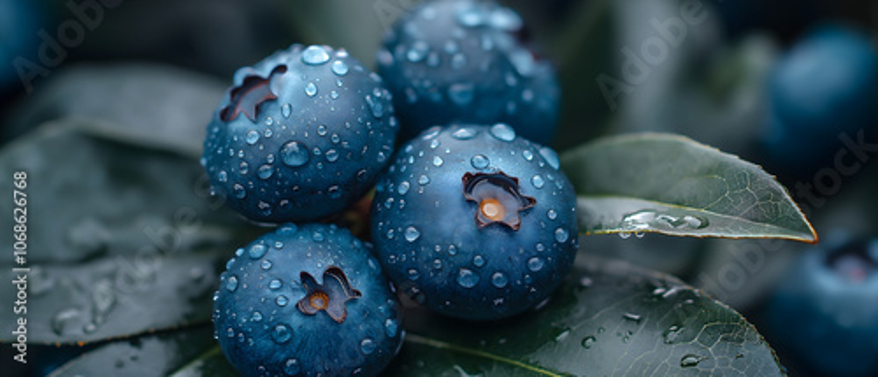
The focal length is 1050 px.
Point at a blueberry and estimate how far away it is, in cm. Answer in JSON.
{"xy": [474, 221], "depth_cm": 7.5}
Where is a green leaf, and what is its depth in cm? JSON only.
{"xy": [678, 192], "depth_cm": 8.1}
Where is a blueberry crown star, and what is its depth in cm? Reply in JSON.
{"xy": [496, 199], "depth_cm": 7.6}
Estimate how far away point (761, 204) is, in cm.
7.5
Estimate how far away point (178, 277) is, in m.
0.10
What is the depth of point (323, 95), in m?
0.08
